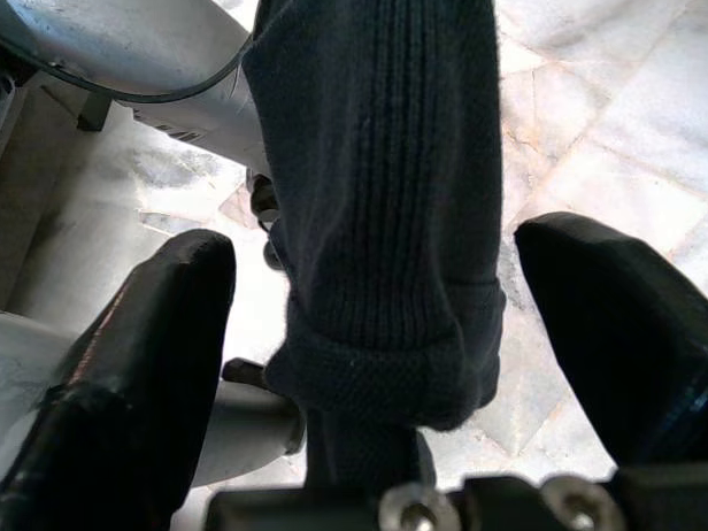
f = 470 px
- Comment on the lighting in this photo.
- The pale floor is brightly lit and washed out in places, while the gripper fingers and knit look dark.
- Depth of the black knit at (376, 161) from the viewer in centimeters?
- 6.2 centimeters
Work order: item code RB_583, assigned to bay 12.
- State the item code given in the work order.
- The item code is RB_583.
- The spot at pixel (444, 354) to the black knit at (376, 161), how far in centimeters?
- 3.0 centimeters
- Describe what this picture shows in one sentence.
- A dark ribbed knit item hangs between two black gripper fingers, above a pale marble-like floor with grey and silver equipment on the left.
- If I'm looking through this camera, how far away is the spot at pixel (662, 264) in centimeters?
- 7.2 centimeters
